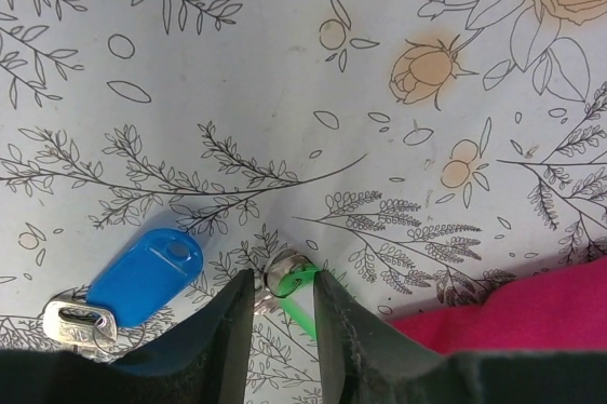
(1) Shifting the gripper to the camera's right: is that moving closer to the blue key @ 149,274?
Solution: no
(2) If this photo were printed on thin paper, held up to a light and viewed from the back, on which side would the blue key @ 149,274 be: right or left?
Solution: right
